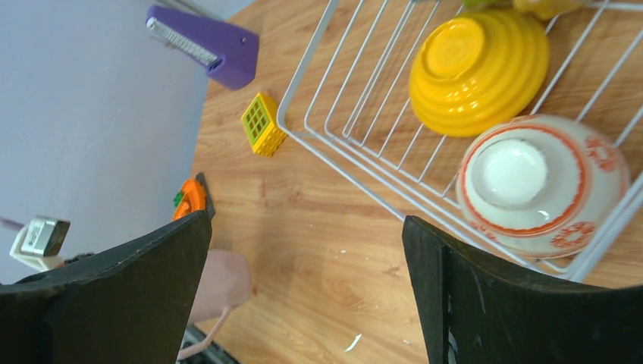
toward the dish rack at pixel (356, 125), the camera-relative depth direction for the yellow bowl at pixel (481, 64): farther
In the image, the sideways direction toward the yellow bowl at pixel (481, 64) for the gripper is right.
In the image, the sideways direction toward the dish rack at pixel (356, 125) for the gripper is right.
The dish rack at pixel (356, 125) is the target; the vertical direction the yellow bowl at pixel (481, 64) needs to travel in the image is down.
